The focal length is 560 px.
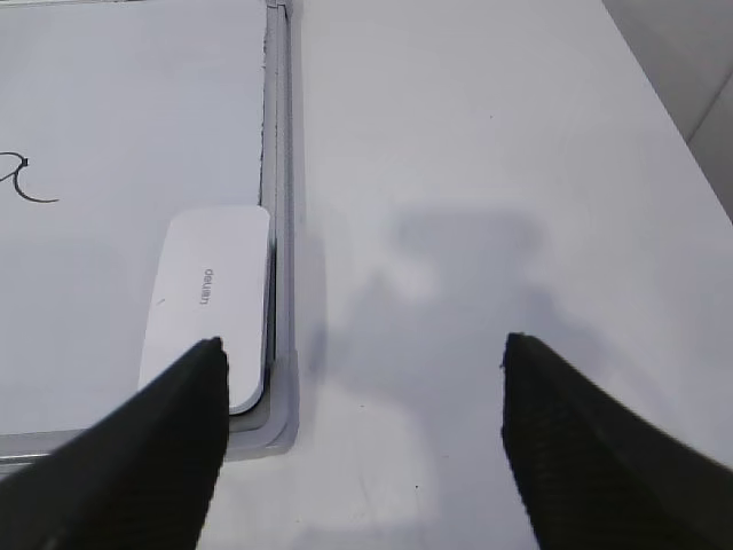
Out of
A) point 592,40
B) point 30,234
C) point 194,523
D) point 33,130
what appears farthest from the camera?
point 592,40

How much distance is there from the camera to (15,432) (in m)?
0.299

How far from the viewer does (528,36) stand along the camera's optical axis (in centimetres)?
52.8

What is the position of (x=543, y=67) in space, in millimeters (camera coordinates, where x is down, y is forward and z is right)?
(-166, 501, 154)

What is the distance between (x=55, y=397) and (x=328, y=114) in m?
0.282

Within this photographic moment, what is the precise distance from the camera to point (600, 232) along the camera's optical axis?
39.0cm

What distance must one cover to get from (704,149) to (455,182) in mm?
690

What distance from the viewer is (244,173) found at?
41.1 centimetres

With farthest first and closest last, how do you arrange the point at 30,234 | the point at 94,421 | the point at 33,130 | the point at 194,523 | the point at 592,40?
the point at 592,40
the point at 33,130
the point at 30,234
the point at 94,421
the point at 194,523

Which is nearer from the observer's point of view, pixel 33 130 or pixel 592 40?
pixel 33 130

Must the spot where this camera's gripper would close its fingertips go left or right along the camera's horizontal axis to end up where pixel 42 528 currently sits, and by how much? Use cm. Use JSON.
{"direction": "left", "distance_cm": 3.3}

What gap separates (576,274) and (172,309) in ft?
0.821

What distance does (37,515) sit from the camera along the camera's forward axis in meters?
0.062

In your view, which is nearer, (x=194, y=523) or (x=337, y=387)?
(x=194, y=523)

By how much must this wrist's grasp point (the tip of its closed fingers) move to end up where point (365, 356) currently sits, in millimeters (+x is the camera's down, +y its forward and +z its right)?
(35, 211, -1)

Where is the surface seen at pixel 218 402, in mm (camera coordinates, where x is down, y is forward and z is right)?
(29, 111, -30)

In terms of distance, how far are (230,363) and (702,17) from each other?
0.830 meters

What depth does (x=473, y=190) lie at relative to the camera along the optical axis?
412 mm

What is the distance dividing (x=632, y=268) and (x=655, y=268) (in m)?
0.015

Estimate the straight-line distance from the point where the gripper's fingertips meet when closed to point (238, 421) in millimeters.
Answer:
193

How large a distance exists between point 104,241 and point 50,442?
13.6 centimetres

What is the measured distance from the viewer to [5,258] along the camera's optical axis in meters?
0.366

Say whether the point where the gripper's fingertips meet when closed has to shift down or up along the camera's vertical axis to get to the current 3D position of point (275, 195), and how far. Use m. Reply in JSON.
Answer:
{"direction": "up", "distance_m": 0.067}

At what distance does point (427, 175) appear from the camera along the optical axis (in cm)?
42.1

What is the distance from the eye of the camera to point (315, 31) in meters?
0.531

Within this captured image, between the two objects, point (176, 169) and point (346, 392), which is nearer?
point (346, 392)

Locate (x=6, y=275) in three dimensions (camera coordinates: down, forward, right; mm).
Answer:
(14, 359, -230)
